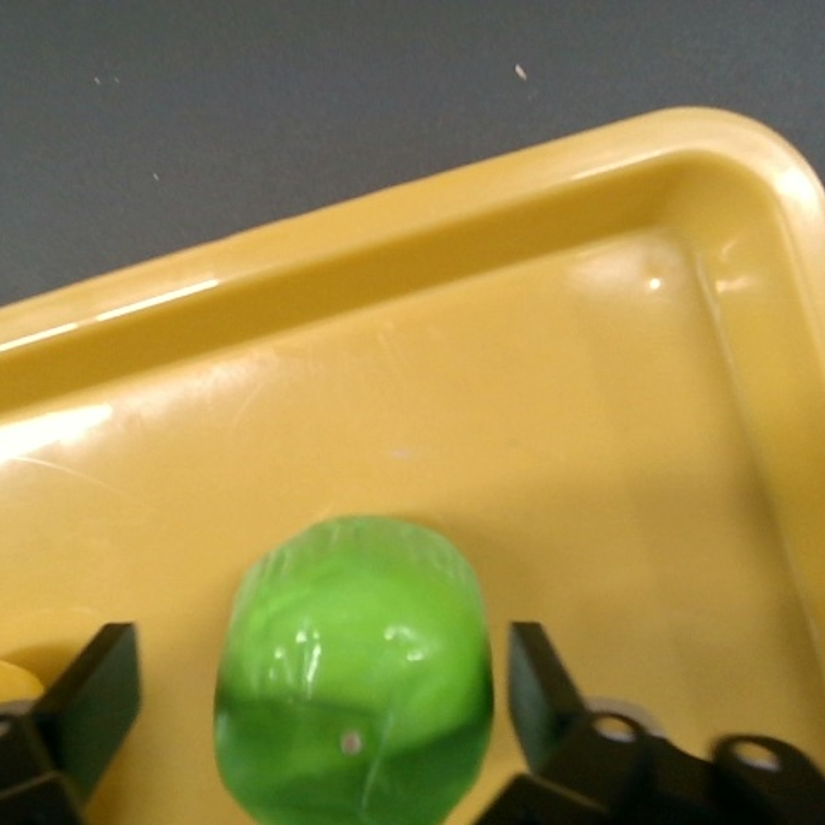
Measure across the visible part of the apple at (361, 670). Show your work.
Real span: about 5.7 cm
Opposite edges: (219, 670), (490, 670)
Span in the image = 490 - 219 = 271 px
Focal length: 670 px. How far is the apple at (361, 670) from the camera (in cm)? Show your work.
Depth = focal length * real span / span in the image = 670 * 5.7 / 271 = 14.1 cm
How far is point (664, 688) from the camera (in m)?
0.19
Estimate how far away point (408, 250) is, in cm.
18.9
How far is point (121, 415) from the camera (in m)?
0.21
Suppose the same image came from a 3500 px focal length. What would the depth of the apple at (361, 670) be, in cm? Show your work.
Depth = focal length * real span / span in the image = 3500 * 5.7 / 271 = 73.6 cm
